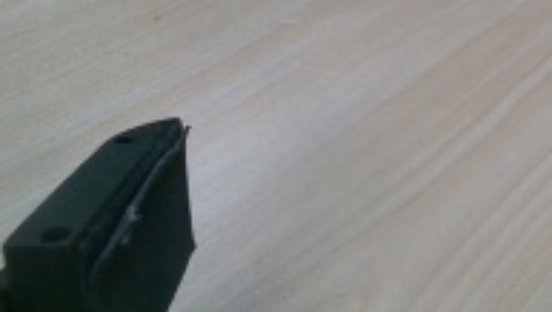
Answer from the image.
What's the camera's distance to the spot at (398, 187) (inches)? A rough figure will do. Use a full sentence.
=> The distance from the camera to the spot at (398, 187) is 7 in.
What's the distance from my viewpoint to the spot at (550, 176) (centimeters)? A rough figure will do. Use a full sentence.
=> The spot at (550, 176) lies at roughly 18 cm from the camera.
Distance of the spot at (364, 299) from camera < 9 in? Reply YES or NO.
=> YES.
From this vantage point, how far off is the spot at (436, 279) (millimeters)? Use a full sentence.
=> Looking through the camera, the spot at (436, 279) is about 159 mm away.
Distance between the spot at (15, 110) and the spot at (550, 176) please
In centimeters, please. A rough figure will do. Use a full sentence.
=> The direct distance between the spot at (15, 110) and the spot at (550, 176) works out to 15 cm.
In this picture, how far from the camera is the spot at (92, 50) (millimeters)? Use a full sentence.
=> The spot at (92, 50) lies at roughly 171 mm from the camera.
